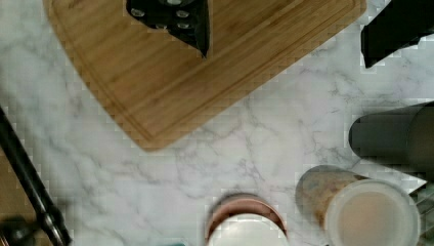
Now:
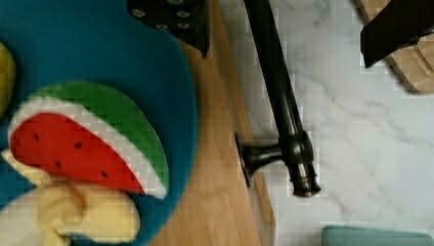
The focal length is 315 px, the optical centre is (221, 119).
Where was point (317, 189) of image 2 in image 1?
[69, 243]
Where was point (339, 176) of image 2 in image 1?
[116, 219]
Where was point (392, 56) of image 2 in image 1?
[126, 131]
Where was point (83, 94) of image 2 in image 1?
out of view
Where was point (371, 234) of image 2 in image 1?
out of view
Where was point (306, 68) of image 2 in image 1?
[76, 146]
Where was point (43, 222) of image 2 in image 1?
out of view
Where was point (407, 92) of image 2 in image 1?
[147, 150]
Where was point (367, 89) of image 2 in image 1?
[121, 153]
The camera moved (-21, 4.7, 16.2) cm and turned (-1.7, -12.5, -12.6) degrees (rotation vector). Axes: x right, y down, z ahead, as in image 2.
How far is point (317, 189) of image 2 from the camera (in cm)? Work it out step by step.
Same point in image 1: (69, 243)
Lens distortion: small
Without the rotation = (69, 243) rotated by (1.7, 12.5, 12.6) degrees = (128, 197)
Shift in x = 128 - 317 = -189 px
Pixels from centre = 128 - 221 = -93 px
Depth = (focal length · move right - pixels from centre · move ahead) / shift = (315 · (-21) - (-93) · 16.2) / (-189) = (-6615 - (-1506.6)) / (-189) = -5108.4 / (-189) = 27.0 cm
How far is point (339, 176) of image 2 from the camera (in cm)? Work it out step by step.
Same point in image 1: (116, 219)
Lens distortion: small
Without the rotation = (116, 219) rotated by (1.7, 12.5, 12.6) degrees = (171, 187)
Shift in x = 171 - 339 = -168 px
Pixels from centre = 171 - 221 = -50 px
Depth = (focal length · move right - pixels from centre · move ahead) / shift = (315 · (-21) - (-50) · 16.2) / (-168) = (-6615 - (-810)) / (-168) = -5805 / (-168) = 34.6 cm
